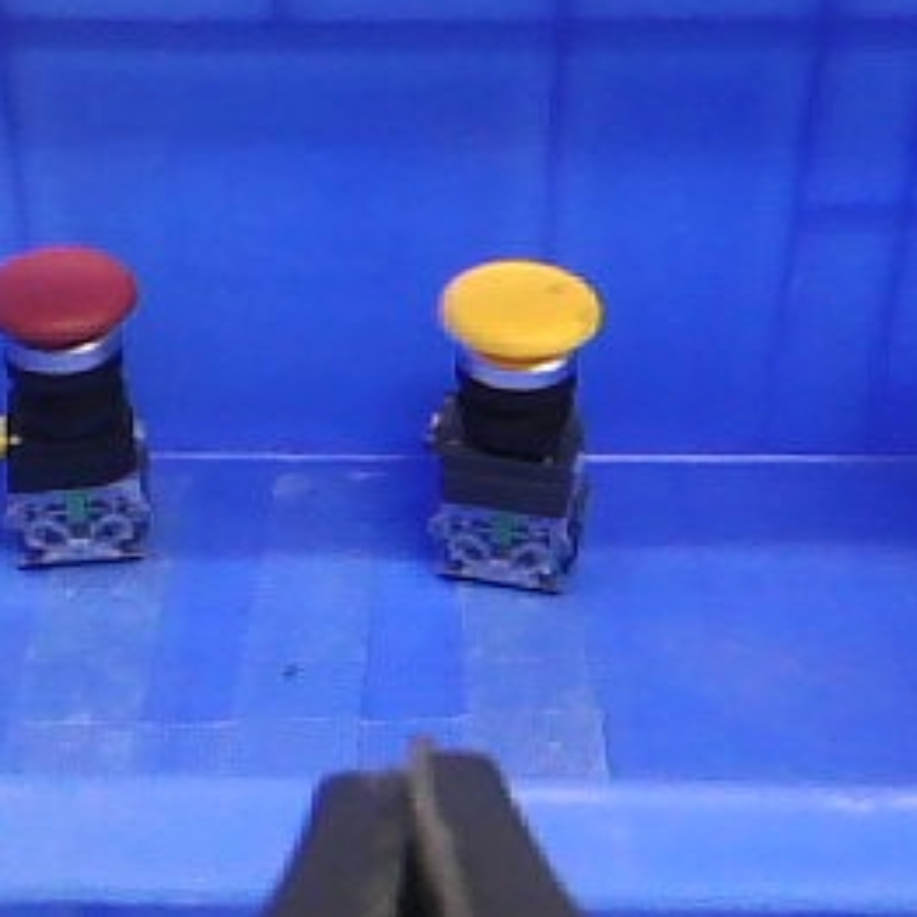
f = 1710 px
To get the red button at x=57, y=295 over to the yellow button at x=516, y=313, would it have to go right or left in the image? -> Right.
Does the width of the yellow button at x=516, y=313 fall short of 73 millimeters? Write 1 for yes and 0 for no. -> 1
